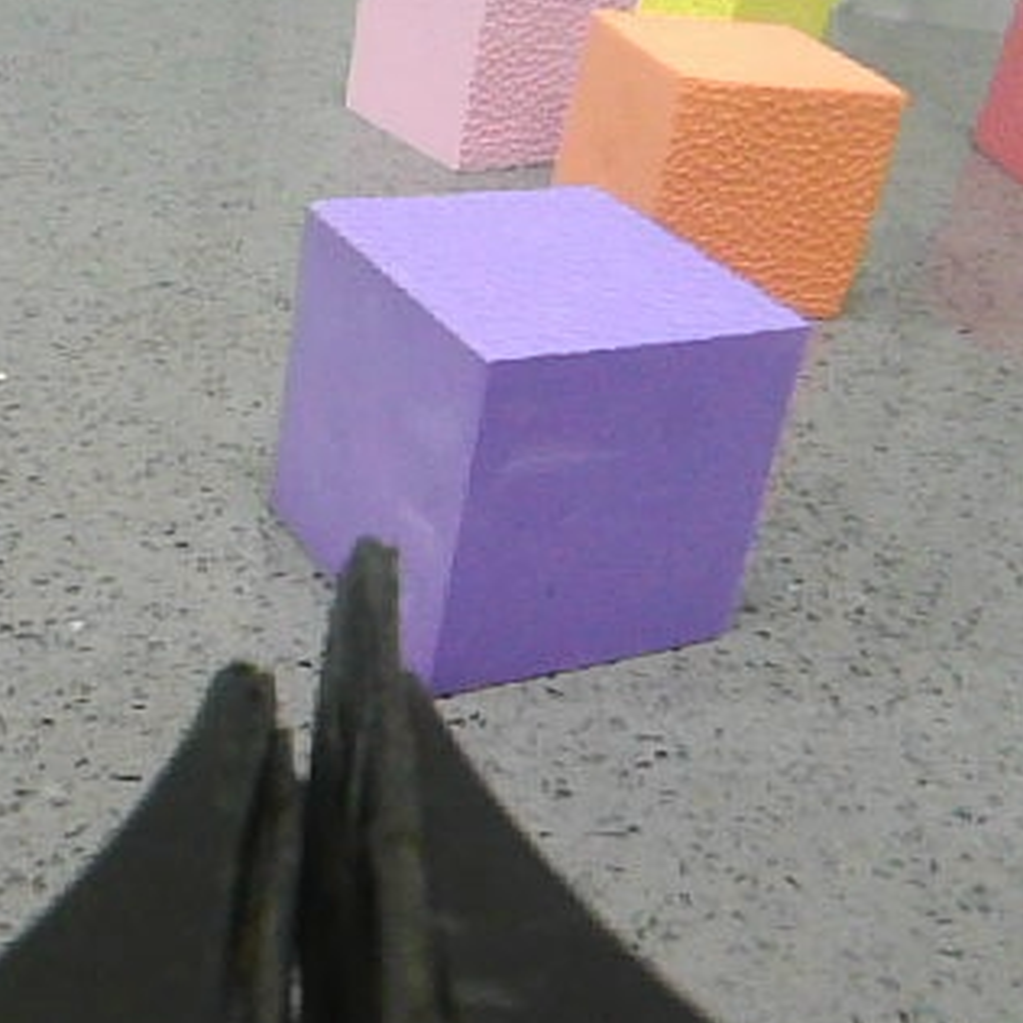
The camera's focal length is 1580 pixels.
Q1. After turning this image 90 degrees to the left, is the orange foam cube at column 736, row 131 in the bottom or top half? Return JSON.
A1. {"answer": "top"}

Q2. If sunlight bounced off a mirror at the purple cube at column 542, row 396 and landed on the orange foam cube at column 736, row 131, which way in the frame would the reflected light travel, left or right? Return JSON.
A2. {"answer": "right"}

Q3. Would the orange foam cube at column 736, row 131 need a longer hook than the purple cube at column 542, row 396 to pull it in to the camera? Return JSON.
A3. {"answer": "yes"}

